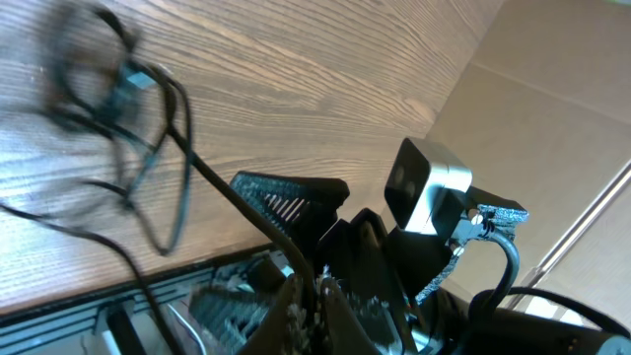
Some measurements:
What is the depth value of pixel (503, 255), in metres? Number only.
0.867
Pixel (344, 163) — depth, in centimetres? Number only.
70.7
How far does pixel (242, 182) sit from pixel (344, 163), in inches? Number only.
20.3
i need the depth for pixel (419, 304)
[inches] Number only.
7.3
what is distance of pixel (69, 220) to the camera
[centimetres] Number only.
34.6
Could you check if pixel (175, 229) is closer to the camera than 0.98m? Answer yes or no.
Yes
